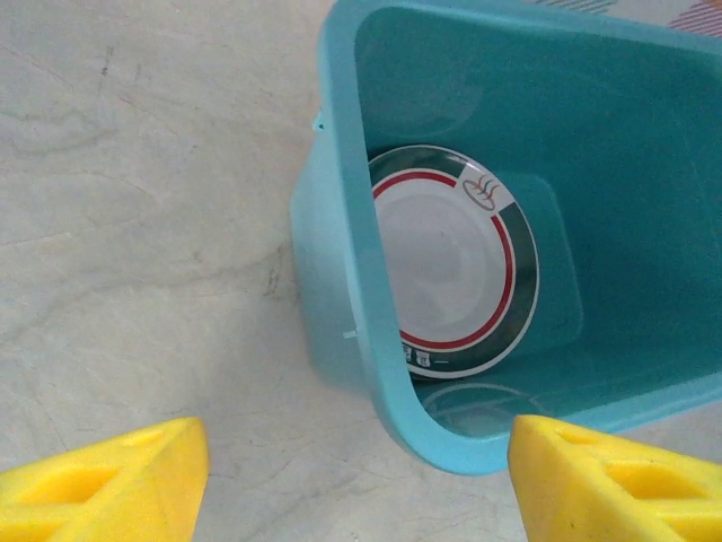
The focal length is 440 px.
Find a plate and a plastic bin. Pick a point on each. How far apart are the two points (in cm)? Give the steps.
Plate: pixel (459, 248), depth ≈ 36.7 cm
Plastic bin: pixel (590, 112), depth ≈ 36.4 cm
Gap across the image ≈ 15.7 cm
Depth gap = 36.7 - 36.4 = 0.3 cm
Total distance = sqrt(gap across the image^2 + depth gap^2) = sqrt(15.7^2 + 0.3^2) = 15.7 cm
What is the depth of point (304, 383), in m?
0.338
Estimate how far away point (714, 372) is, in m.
0.241
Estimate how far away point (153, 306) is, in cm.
31.2
